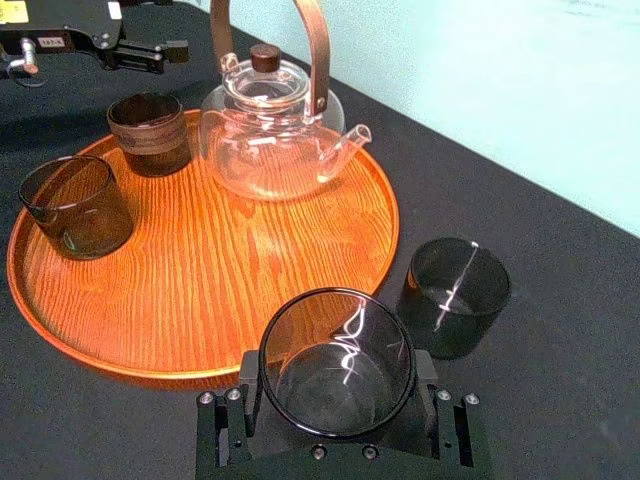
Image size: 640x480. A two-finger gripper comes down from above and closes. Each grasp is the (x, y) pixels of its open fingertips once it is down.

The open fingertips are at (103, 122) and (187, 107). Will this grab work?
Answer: No

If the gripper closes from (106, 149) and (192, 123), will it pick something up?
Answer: Yes

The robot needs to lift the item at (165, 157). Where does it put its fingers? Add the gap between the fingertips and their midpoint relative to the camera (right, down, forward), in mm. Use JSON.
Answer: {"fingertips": [[105, 145], [197, 128]], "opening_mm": 90, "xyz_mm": [-172, -111, 398]}

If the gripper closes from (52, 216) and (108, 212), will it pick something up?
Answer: No

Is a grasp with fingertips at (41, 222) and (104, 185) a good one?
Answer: No

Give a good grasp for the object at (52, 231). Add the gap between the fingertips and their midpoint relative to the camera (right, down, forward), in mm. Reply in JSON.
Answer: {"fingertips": [[22, 231], [135, 190]], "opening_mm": 87, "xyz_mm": [-196, -30, 320]}

